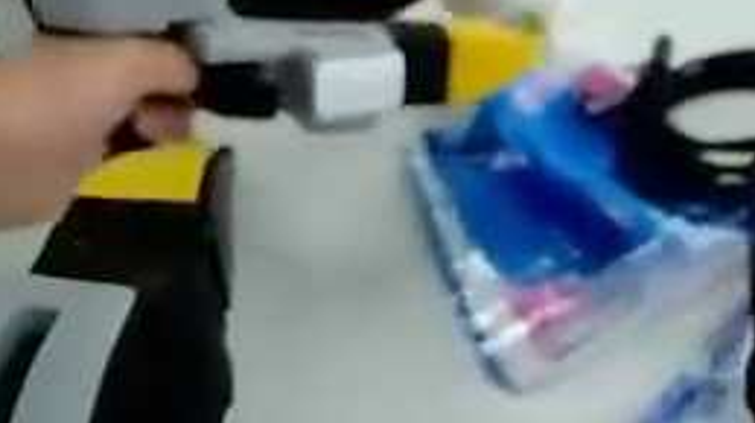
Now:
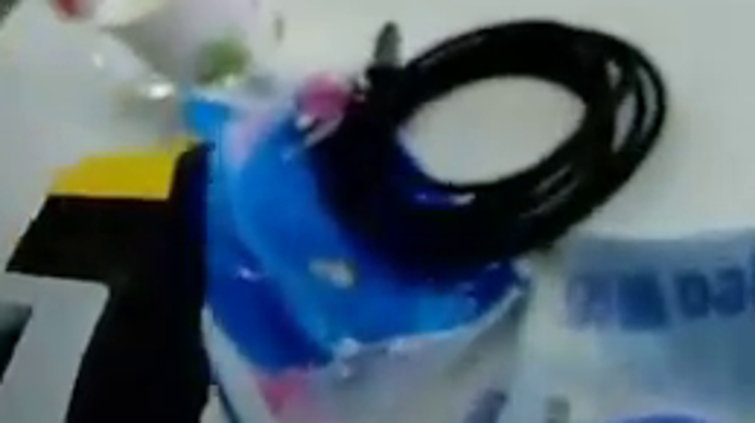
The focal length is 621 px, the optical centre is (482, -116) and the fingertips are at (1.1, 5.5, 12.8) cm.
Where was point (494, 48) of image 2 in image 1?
[749, 66]
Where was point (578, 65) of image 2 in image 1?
out of view
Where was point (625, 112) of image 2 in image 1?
out of view
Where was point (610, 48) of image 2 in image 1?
out of view
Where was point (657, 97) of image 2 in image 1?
out of view
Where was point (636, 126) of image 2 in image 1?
out of view
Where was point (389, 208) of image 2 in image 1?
[659, 164]
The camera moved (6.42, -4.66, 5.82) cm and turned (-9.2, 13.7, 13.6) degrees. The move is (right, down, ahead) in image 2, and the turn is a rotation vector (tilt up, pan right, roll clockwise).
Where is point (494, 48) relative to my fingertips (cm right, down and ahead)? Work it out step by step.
Match in image 1: (749, 66)
Lens distortion: large, but it has little effect on this depth
Corrected for the turn = (749, 66) rotated by (9.2, -13.7, -13.6) degrees = (603, -91)
Parallax in y = -91 - 48 = -139 px
Pixels from centre = -91 - (-116) = 25 px
Depth = (focal length · move down - pixels from centre · move ahead) / parallax = (621 · (-4.66) - 25 · 5.82) / (-139) = (-2893.86 - 145.5) / (-139) = -3039.36 / (-139) = 21.9 cm
Right of the camera = (x - centre x) · depth / focal length = (494 - 482) · 21.9 / 621 = 0.4 cm
Down from the camera = (y - centre y) · depth / focal length = (48 - (-116)) · 21.9 / 621 = 5.8 cm
From the fingertips = (right, down, depth) - fingertips = (0.4, 5.8, 21.9) - (1.1, 5.5, 12.8) = (-0.7, 0.3, 9.1) cm
If I closed now, would that point be between the fingertips? no
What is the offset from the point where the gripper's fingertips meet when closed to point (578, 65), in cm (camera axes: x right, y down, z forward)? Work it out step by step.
Match in image 1: out of view, so can't triangulate
Depth ≈ 20.5 cm
Right of the camera ≈ 3.3 cm
Down from the camera ≈ 6.2 cm
From the fingertips = (right, down, depth) - fingertips = (3.3, 6.2, 20.5) - (1.1, 5.5, 12.8) = (2.2, 0.7, 7.7) cm
If I closed now, would that point be between the fingertips? no
